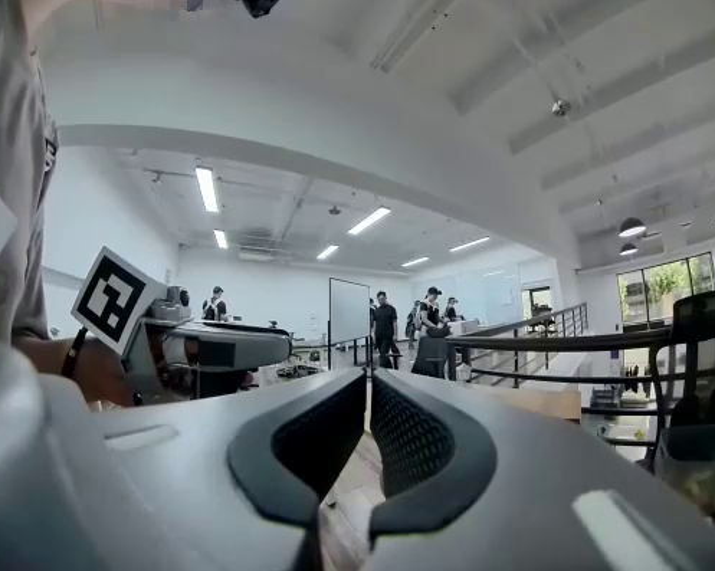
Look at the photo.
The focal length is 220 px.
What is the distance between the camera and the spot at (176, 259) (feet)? 17.3 ft
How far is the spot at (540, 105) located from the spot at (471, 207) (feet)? 7.3 ft
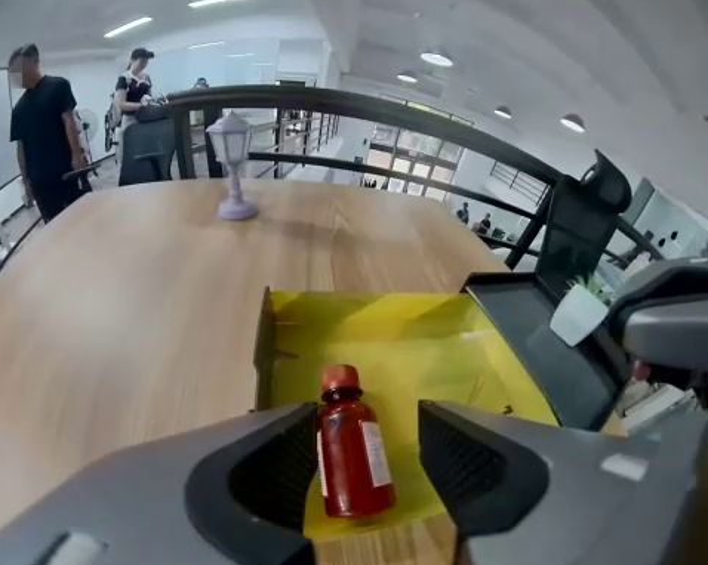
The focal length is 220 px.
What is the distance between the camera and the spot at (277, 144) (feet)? 6.0 ft
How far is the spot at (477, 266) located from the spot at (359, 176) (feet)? 29.2 ft
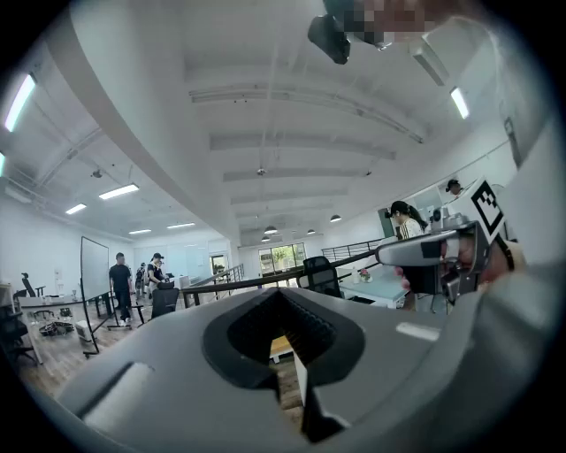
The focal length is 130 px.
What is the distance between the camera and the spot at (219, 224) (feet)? 11.1 ft
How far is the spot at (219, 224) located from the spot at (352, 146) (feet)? 14.4 ft
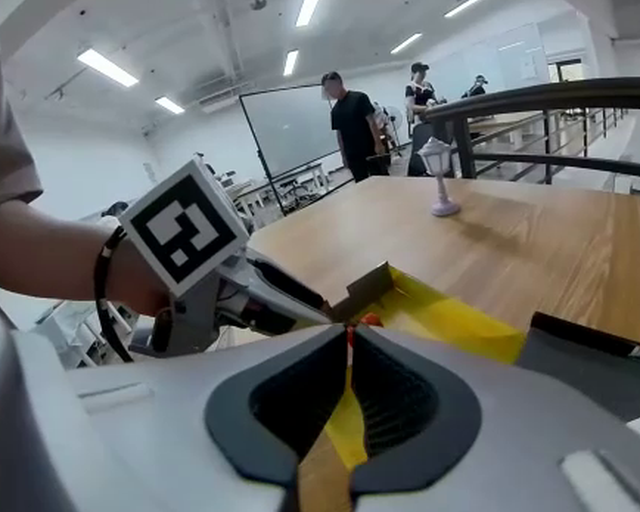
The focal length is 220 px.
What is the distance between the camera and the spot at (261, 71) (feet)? 14.6 ft
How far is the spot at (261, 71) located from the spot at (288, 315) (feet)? 21.1 ft
